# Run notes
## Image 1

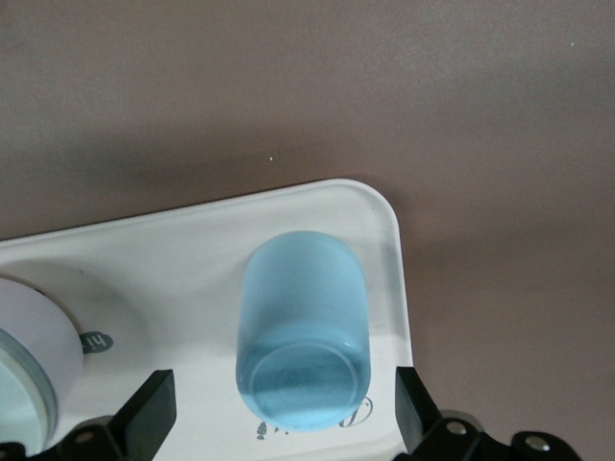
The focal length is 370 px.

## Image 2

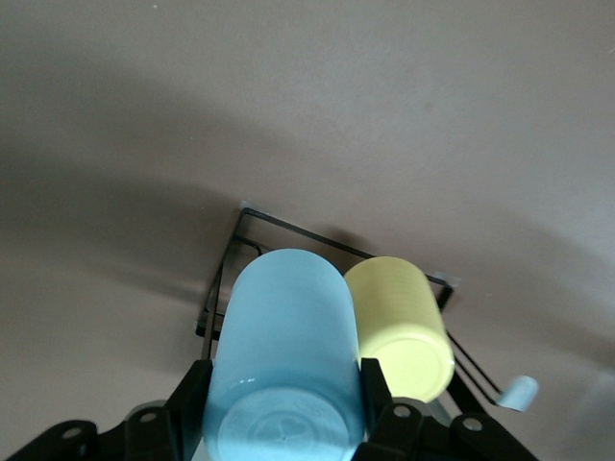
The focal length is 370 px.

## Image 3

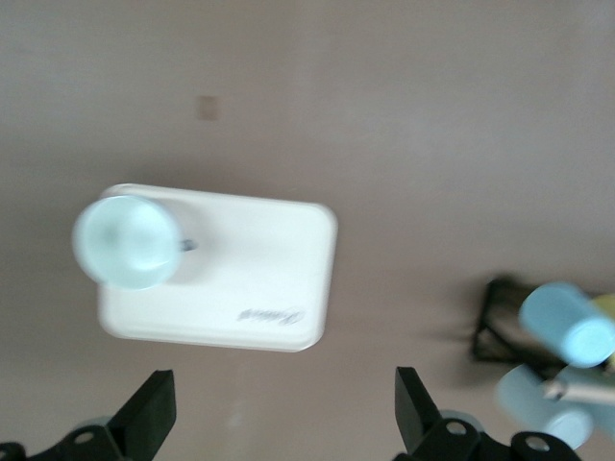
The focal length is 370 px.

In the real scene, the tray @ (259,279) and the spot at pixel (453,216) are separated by 29.3 cm, point to point.
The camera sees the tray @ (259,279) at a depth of 53.6 cm.
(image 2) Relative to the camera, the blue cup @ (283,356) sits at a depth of 13.5 cm.
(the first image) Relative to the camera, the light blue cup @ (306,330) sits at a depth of 14.9 cm.
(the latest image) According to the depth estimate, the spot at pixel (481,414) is 62.0 cm from the camera.
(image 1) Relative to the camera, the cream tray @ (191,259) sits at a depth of 22.4 cm.
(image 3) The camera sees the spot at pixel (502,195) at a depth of 52.9 cm.
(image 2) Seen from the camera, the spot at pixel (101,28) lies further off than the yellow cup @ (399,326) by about 6.2 cm.
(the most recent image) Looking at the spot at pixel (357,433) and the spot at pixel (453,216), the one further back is the spot at pixel (357,433).
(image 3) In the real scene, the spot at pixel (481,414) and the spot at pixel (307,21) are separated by 65.7 cm, point to point.
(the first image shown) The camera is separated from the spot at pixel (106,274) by 22.6 cm.
